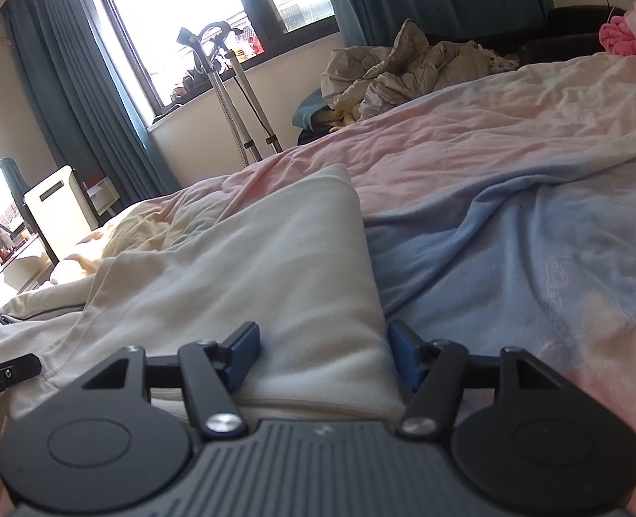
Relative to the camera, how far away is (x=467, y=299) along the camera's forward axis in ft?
0.550

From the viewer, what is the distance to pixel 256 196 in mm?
416

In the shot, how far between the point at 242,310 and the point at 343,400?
0.080 metres

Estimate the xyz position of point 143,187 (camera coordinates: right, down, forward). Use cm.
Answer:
(-98.6, -39.3, 165.8)

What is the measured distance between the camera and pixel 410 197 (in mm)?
291

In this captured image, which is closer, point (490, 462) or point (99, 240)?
point (490, 462)

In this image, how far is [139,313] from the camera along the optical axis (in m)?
0.205

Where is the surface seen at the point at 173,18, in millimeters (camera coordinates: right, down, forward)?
(-833, -1360, 1386)

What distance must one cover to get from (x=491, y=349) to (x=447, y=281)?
0.057 metres

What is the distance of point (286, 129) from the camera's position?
5.099 ft

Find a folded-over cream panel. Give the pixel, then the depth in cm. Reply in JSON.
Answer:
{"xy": [285, 274], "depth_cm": 16.4}

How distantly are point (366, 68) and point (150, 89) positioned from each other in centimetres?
128.3

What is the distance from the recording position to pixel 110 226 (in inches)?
21.04

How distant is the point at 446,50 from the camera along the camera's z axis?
0.921m

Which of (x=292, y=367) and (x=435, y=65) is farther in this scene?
(x=435, y=65)

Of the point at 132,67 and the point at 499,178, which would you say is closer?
the point at 499,178

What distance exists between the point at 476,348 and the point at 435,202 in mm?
142

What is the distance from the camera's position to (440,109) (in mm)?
438
